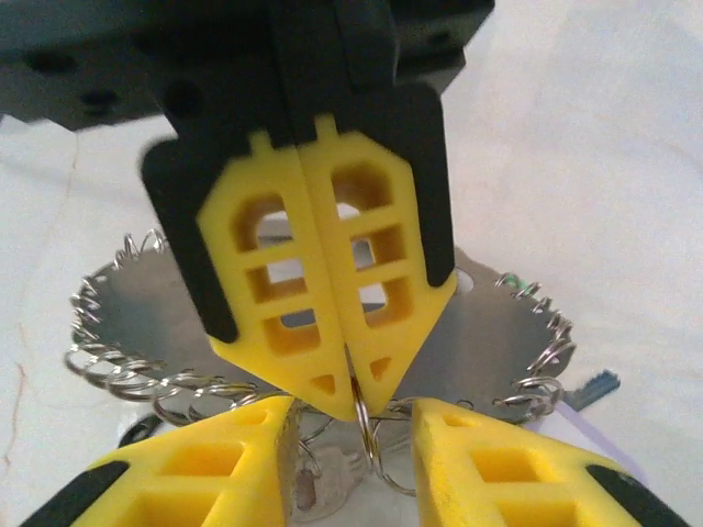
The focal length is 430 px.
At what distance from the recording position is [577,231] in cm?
22.0

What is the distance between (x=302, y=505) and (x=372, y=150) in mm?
116

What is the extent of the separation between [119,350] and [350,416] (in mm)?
75

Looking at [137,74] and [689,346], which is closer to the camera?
[137,74]

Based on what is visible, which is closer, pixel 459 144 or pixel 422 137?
pixel 422 137

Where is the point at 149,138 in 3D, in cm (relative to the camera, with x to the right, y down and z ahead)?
(-11.9, -7.4, 25.6)

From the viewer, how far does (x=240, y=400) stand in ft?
0.39

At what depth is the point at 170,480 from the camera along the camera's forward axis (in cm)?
6.0

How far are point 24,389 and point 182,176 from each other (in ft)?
0.49

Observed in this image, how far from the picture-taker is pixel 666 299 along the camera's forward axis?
196 mm

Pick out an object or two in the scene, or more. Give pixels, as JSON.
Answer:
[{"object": "metal disc", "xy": [144, 302]}, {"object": "keyring", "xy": [367, 423]}]

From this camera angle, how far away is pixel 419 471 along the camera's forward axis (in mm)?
90

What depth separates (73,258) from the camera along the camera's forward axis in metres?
0.20

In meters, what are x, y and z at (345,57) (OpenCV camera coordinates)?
(-0.001, -0.033, 0.069)

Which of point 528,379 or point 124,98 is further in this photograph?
point 528,379

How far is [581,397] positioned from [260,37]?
0.17 meters

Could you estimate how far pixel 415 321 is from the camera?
89 mm

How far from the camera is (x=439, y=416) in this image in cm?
8.1
